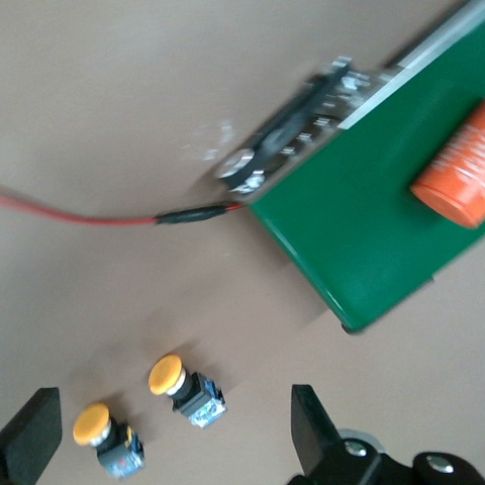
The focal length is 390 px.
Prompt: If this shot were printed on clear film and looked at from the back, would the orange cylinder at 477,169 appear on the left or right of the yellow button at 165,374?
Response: left

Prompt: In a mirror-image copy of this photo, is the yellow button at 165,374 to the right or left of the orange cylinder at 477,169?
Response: right

